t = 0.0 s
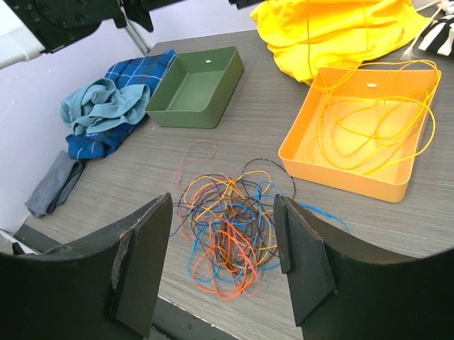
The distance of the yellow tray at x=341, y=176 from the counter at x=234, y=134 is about 10.0in.
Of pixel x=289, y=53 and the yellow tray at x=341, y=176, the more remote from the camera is pixel x=289, y=53.
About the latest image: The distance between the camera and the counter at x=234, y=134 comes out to 22.9in.
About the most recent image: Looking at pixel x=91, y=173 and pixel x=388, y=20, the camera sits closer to pixel x=388, y=20.
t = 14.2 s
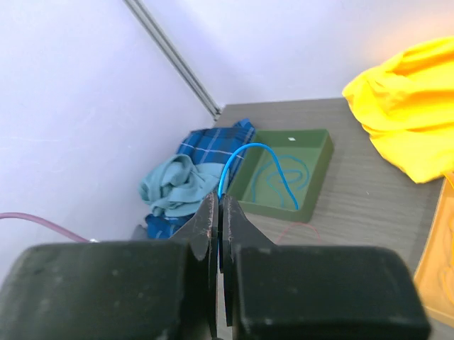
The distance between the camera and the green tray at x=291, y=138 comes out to 26.1in.
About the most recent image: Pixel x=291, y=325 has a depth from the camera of 1.1in.
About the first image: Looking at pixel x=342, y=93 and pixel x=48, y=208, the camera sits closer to pixel x=342, y=93.
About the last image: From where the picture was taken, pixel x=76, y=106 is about 26.3in away.
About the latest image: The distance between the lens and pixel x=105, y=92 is 28.2in.
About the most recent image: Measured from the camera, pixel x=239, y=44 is 28.1in away.
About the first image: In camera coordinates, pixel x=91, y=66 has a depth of 33.7in.
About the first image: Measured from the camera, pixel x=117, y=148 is 28.2in away.
